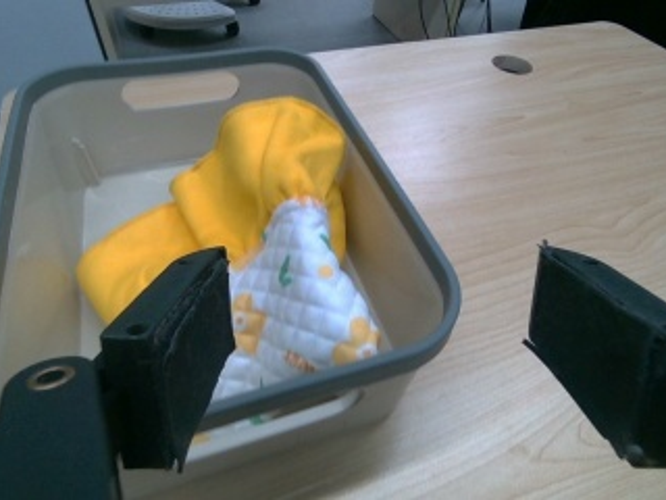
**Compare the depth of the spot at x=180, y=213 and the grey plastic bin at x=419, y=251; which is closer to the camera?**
The grey plastic bin at x=419, y=251.

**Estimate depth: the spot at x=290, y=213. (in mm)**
220 millimeters.

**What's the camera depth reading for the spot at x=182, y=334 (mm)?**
74 millimeters.

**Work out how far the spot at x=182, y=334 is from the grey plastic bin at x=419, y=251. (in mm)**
163 millimeters.

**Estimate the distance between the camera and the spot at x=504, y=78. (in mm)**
520 millimeters.

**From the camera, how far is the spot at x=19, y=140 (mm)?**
252 millimeters.

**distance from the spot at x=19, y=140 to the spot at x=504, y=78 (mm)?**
480 millimeters.

